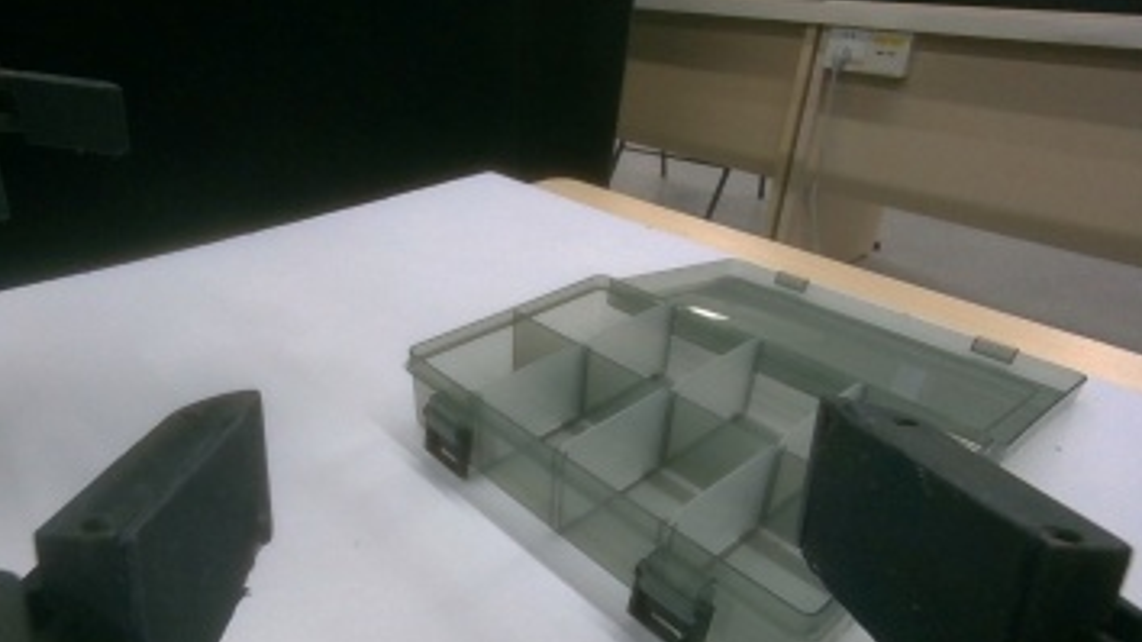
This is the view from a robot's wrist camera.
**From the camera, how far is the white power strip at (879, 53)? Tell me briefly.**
Around 141.6 centimeters.

